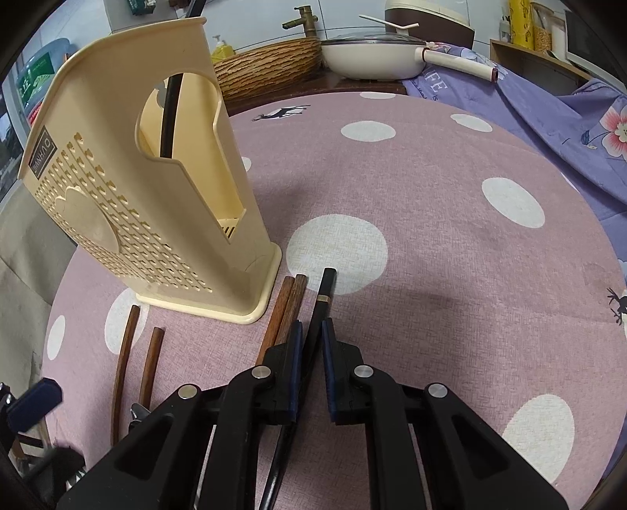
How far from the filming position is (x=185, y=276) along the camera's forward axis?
10.8 centimetres

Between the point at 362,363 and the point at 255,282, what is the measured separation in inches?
3.12

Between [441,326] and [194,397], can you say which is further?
[441,326]

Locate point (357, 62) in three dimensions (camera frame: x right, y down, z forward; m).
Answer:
(0.103, -0.472, 0.409)

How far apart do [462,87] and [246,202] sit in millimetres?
573

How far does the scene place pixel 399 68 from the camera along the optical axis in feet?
1.303

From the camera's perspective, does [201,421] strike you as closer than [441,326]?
Yes

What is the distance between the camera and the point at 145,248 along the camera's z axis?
91 millimetres

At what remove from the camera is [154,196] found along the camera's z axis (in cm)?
6.4

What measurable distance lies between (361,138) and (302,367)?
0.255 metres

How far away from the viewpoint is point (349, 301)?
0.139m

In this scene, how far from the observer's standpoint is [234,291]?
0.121 meters

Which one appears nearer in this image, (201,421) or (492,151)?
(201,421)

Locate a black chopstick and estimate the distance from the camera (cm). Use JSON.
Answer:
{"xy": [323, 290], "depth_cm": 14.2}

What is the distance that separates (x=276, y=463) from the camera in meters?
0.089

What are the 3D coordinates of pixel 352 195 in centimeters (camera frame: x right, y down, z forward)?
(3.3, -5.8, 19.5)

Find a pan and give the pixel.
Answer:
(372, 55)

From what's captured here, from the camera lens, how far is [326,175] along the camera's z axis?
8.63 inches

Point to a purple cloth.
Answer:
(549, 110)

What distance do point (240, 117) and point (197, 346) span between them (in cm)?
46.9

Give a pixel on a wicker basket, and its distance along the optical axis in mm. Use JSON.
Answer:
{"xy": [267, 67], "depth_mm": 446}
